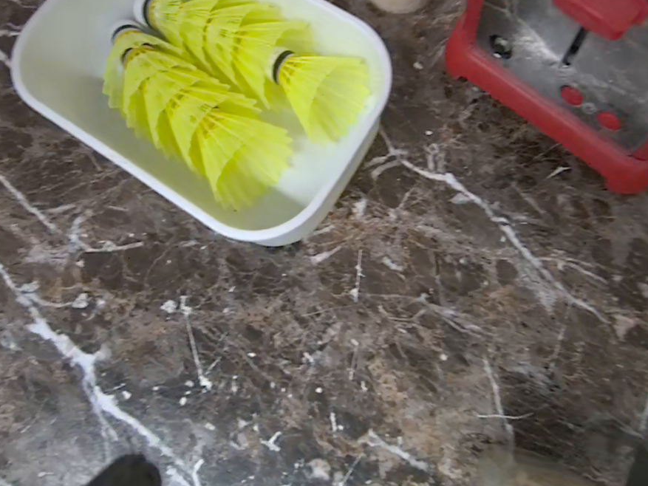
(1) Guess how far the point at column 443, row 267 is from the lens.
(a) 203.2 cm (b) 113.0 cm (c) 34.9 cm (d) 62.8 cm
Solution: c
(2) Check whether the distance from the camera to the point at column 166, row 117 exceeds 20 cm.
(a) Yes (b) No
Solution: a
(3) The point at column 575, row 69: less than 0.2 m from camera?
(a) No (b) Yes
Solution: a
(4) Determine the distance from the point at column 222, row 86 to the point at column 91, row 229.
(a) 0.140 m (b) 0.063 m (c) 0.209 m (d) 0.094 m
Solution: a
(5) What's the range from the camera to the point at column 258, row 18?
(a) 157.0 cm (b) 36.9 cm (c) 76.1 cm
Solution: b
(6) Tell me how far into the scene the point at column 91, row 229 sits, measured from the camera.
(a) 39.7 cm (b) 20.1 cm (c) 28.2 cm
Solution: a
